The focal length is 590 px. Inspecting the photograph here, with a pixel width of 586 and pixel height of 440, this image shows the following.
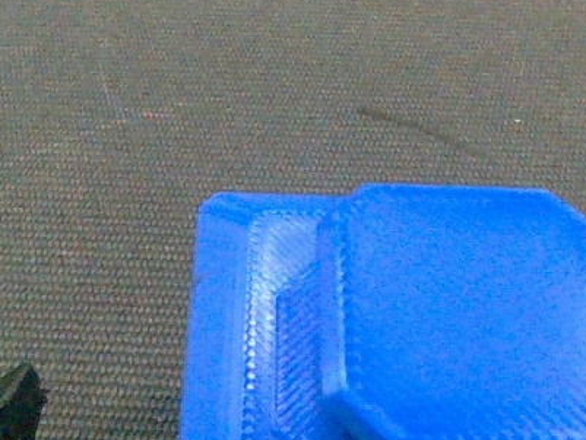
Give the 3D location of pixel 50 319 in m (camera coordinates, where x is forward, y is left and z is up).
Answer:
(0.127, 0.054, -0.022)

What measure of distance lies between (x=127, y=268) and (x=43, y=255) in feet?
0.07

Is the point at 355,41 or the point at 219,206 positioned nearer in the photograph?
the point at 219,206

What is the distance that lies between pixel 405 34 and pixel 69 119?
110mm

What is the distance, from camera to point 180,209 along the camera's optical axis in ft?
0.49

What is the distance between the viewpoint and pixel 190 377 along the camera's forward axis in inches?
2.45

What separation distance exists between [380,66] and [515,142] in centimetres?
4.7

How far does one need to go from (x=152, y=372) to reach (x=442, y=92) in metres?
0.12

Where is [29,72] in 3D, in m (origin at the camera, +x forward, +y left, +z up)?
(0.178, 0.080, 0.045)

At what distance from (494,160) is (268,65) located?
0.07m

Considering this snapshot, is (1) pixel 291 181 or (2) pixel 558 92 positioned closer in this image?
(1) pixel 291 181

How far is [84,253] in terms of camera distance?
140 millimetres

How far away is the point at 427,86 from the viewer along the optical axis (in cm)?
18.5

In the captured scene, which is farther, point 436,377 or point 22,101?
point 22,101

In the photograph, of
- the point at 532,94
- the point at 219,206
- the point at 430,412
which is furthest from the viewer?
the point at 532,94

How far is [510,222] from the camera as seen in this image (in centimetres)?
6.4

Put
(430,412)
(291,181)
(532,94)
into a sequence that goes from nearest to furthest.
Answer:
(430,412) < (291,181) < (532,94)

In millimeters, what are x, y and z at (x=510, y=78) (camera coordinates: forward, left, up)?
(190, -66, 43)

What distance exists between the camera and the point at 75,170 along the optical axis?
15.6 centimetres

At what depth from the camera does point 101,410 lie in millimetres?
114

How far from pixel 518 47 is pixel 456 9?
1.03 inches

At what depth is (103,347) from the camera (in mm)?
124

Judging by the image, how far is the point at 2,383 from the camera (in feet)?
0.29
